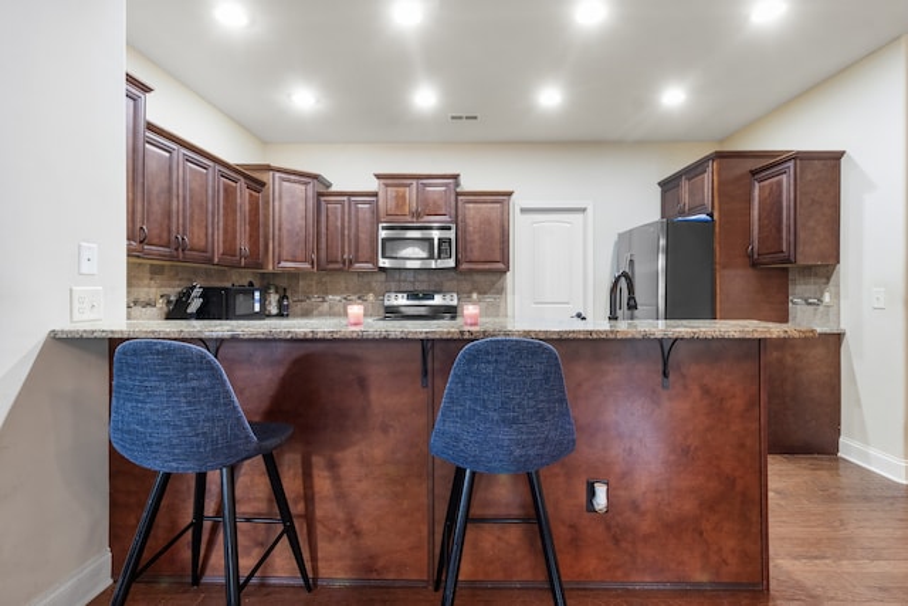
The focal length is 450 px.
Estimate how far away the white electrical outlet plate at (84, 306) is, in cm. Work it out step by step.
Edges: (86, 286), (86, 321)
Physical size ≈ 12.5 cm
Size in pixels = 321 − 286 = 35 px
Distance from the camera = focal length × physical size / size in pixels = 450 × 12.5 / 35 = 160.7 cm
